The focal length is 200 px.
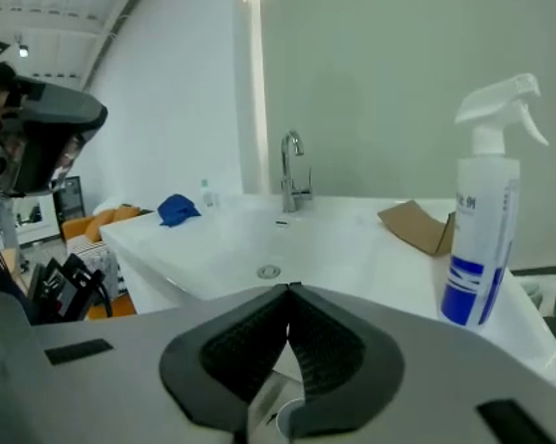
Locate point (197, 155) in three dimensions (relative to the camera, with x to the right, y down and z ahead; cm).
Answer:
(-42.3, -33.0, 94.6)

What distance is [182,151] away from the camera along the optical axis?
1.01 metres

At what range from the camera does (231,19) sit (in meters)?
0.60

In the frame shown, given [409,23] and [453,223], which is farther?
[409,23]

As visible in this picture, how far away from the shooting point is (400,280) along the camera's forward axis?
276 mm

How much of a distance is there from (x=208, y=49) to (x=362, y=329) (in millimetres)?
1144

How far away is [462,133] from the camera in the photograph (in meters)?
0.48

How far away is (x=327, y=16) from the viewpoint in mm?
550

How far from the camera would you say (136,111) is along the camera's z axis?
127.0cm

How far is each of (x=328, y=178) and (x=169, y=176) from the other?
0.98m

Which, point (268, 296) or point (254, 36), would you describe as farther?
point (254, 36)

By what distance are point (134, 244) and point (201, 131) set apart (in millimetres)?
656

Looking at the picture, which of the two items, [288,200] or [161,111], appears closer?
[288,200]

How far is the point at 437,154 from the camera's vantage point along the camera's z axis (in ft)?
1.82

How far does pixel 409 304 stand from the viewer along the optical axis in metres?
0.22

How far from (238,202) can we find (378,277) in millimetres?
644

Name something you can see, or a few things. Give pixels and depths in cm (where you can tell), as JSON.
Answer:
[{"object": "basin", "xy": [266, 237]}, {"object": "faucet", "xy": [288, 192], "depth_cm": 63.1}]

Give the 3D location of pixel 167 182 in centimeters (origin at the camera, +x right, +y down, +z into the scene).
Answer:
(-71.5, -23.6, 118.0)
